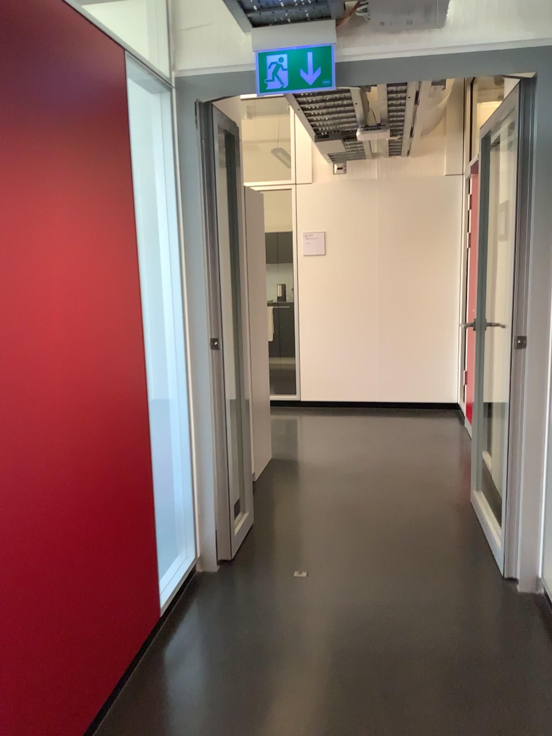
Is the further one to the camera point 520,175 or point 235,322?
point 235,322

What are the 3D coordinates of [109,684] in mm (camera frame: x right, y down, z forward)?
(-539, 1022, 1966)

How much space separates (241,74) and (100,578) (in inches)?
77.4

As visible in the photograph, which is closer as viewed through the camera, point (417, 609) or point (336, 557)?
point (417, 609)

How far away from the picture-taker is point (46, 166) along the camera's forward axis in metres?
1.60

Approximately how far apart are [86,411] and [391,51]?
1.75 m

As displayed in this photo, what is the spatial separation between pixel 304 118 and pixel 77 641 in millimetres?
3198

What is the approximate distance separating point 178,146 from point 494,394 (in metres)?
1.72

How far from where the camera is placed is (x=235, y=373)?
3168 mm

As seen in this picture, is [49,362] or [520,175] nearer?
[49,362]

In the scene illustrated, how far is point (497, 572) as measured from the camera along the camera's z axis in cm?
276

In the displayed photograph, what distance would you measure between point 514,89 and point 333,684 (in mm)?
2350

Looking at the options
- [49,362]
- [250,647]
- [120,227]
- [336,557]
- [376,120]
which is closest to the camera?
[49,362]

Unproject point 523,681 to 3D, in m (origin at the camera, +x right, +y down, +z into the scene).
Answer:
(0.83, 1.07, 2.07)

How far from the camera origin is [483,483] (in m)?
2.96

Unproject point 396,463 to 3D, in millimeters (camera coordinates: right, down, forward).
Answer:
(838, 680, 4289)

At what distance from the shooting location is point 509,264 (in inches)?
98.7

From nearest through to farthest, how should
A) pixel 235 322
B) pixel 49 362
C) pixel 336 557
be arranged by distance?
1. pixel 49 362
2. pixel 336 557
3. pixel 235 322

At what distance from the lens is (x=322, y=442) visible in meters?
4.86

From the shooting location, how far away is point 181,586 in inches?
104

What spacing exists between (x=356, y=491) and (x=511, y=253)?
1.86 meters

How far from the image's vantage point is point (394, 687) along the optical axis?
206 cm

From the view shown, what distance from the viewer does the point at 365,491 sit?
149 inches
